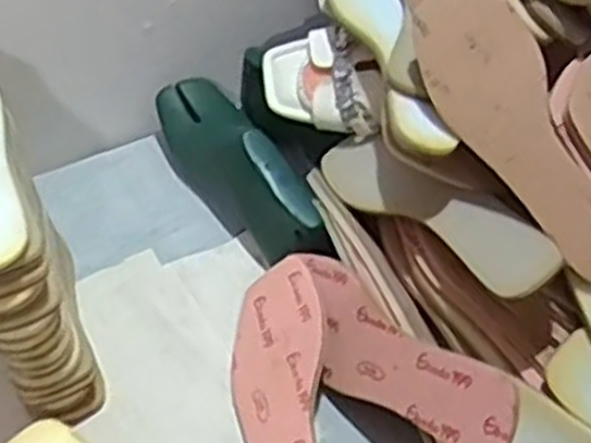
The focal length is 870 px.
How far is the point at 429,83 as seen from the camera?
0.628 metres

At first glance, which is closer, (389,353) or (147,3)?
(389,353)

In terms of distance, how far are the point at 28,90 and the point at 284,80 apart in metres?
0.218

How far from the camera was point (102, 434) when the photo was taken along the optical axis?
0.657m

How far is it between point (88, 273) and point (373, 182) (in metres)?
0.257

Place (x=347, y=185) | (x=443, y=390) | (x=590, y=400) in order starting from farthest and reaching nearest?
(x=347, y=185), (x=590, y=400), (x=443, y=390)

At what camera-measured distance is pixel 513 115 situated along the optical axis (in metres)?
0.615

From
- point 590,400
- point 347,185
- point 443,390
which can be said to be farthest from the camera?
point 347,185

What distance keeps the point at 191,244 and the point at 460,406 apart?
1.015ft

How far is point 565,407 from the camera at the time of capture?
632 mm

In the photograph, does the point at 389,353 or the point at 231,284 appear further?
the point at 231,284

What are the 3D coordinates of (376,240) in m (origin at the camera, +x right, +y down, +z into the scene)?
(0.067, 0.015, 0.717)

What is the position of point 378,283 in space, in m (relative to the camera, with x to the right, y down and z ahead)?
(0.065, 0.048, 0.680)

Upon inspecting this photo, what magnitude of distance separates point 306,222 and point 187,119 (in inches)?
7.45

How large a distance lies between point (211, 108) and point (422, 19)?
271 mm

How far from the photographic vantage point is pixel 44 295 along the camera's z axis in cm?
57.3

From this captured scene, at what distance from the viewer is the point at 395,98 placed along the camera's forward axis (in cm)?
64.3

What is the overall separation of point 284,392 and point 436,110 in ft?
0.770

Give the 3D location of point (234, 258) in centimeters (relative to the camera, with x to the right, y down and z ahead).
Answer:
(-5.3, 3.2, 76.9)

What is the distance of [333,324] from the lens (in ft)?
2.195

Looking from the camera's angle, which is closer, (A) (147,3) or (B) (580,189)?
(B) (580,189)

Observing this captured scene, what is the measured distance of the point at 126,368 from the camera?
2.272 ft

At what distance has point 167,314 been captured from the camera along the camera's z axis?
2.373 feet
